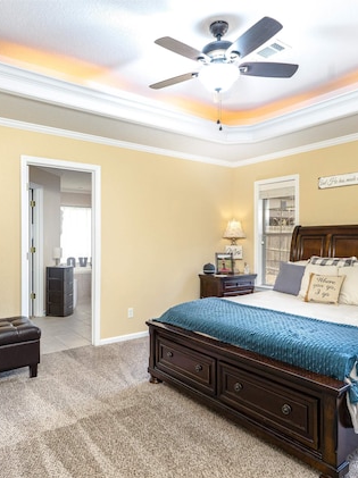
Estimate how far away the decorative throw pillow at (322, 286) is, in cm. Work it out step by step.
Edges: (307, 288), (341, 288)
Physical size ≈ 32.9 cm
Apparent size = 341 - 307 = 34 px
Focal length ≈ 350 px
Depth = focal length · physical size / apparent size = 350 · 32.9 / 34 = 338.7 cm
